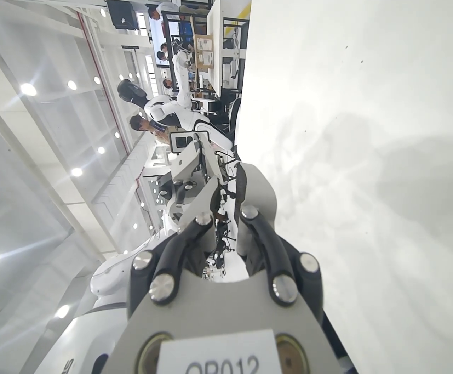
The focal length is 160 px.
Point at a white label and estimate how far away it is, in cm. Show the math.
Pixel: (216, 354)
Edge pixels: (159, 351), (277, 351)
Size in pixels = 277 - 159 = 118 px
Actual size ≈ 3.2 cm
Depth = focal length * actual size / size in pixels = 160 * 3.2 / 118 = 4.3 cm
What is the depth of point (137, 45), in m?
4.28
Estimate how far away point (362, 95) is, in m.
0.15
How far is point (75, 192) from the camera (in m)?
3.73
